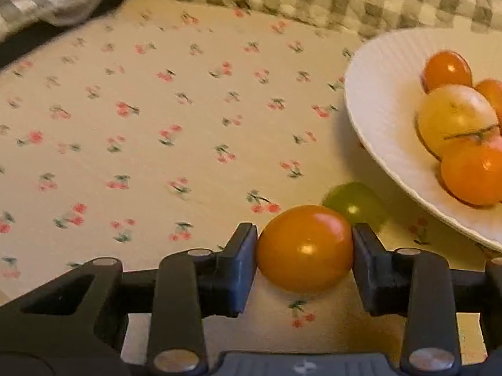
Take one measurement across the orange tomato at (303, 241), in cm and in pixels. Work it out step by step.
True size ≈ 2.9 cm
Opposite edges: (301, 205), (308, 294)
Size in the image = sqrt((308 - 301)^2 + (294 - 205)^2) = 89 px
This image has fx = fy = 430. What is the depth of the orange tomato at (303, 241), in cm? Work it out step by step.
Depth = focal length * true size / size in the image = 430 * 2.9 / 89 = 14.0 cm
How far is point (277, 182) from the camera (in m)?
0.230
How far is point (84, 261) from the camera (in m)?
0.174
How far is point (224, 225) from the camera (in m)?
0.204
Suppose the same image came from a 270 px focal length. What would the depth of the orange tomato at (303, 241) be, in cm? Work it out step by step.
Depth = focal length * true size / size in the image = 270 * 2.9 / 89 = 8.8 cm
